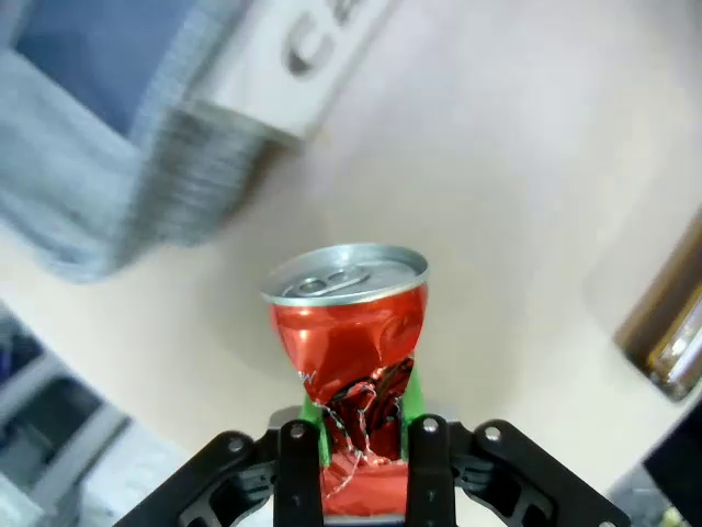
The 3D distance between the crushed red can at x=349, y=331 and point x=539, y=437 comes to 18.9 centimetres.
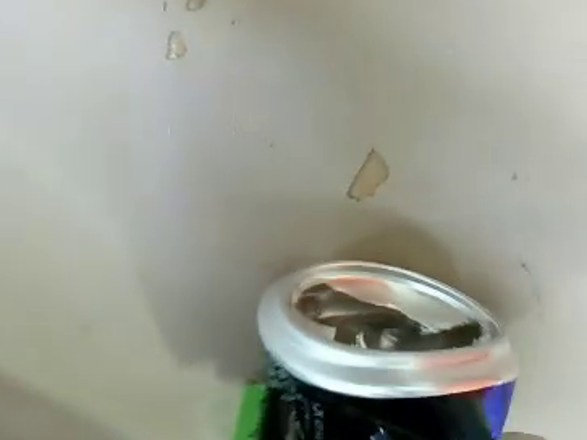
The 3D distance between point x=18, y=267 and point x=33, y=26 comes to 6.4 centimetres.
